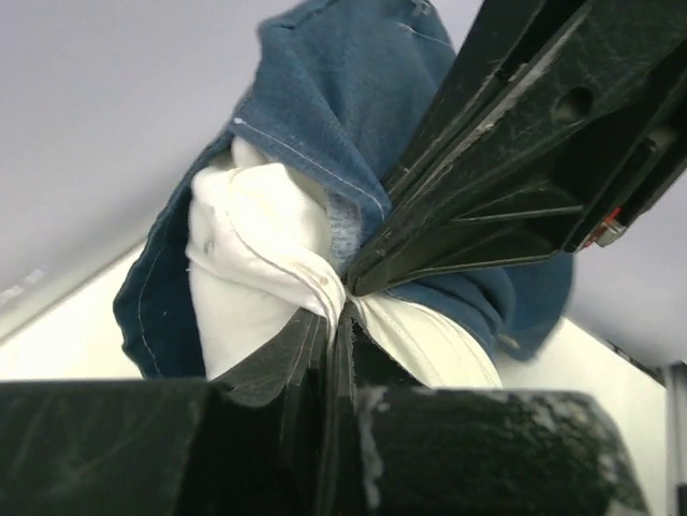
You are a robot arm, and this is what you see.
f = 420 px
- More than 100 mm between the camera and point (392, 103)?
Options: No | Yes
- Yes
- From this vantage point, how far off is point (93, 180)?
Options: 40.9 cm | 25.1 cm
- 40.9 cm
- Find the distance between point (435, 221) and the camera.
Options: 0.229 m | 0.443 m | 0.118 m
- 0.118 m
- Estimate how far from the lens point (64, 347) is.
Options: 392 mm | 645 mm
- 392 mm
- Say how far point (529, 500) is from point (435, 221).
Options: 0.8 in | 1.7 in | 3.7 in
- 3.7 in
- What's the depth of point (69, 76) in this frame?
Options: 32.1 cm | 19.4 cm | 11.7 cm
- 32.1 cm
